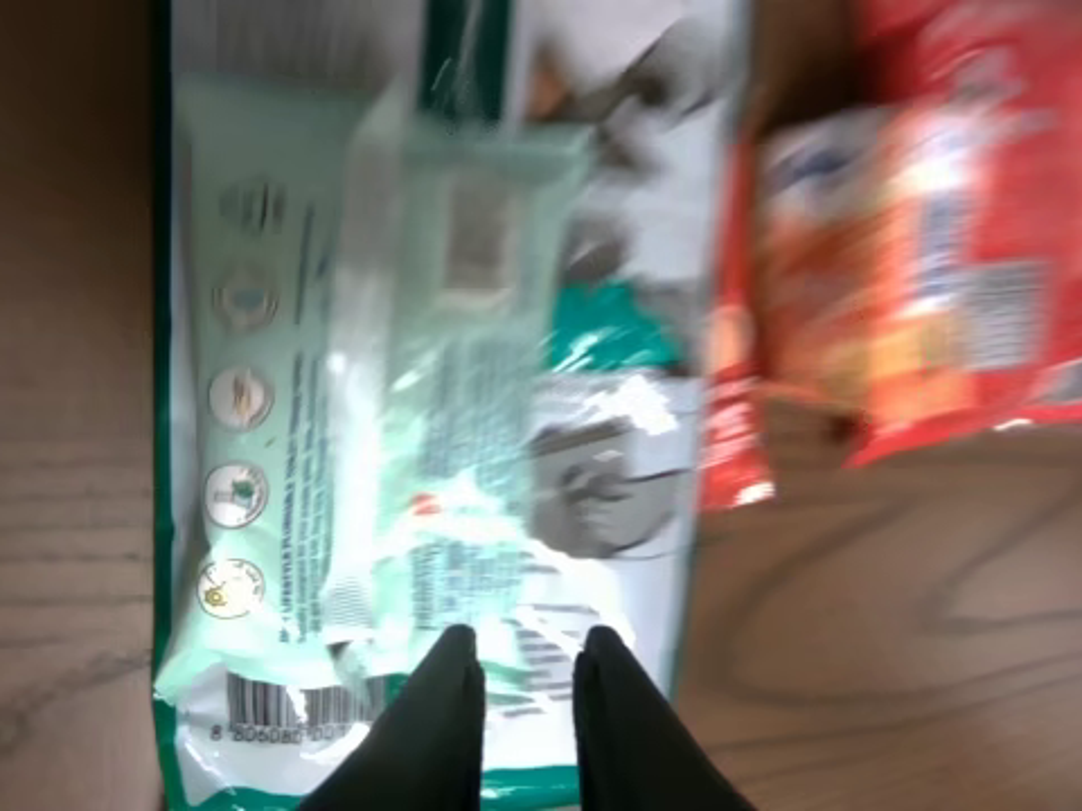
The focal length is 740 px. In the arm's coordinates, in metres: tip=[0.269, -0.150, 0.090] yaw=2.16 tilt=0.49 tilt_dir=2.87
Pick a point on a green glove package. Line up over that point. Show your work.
Green glove package: at (429, 449)
Going straight down, the gripper lands at: (402, 524)
Offset right in the picture: about 0.006 m
Offset up in the picture: about 0.016 m
Picture right, in the arm's axes = (cos(yaw), sin(yaw)) = (cos(2.16), sin(2.16)) = (-0.556, 0.831)
Picture up, in the arm's axes = (-sin(yaw), cos(yaw)) = (-0.831, -0.556)
Move = offset right * picture right + offset up * picture up = 0.006 * (-0.556, 0.831) + 0.016 * (-0.831, -0.556) = (-0.017, -0.004) m
New position = tip + move = (0.269, -0.150) + (-0.017, -0.004) = (0.252, -0.154) m
Distance to move = sqrt((-0.017)^2 + (-0.004)^2) = 0.017 m
Lined up before moving (within 0.02 m)? 0.017 < 0.02, so yes
